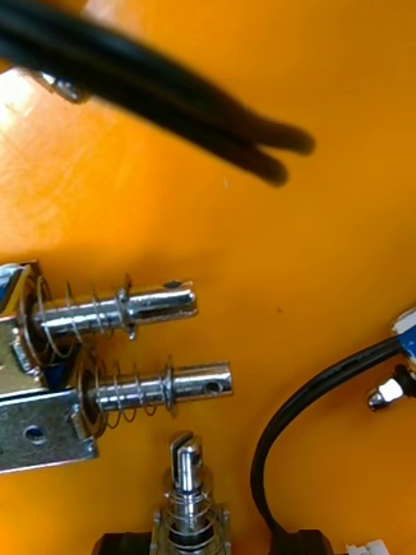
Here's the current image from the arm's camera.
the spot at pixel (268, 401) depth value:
9 centimetres
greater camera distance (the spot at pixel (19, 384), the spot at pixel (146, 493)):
the spot at pixel (146, 493)
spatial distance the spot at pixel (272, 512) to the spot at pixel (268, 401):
3 centimetres
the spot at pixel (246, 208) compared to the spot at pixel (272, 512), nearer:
the spot at pixel (246, 208)
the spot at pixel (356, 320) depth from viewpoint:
8 centimetres
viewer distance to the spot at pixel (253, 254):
8 centimetres
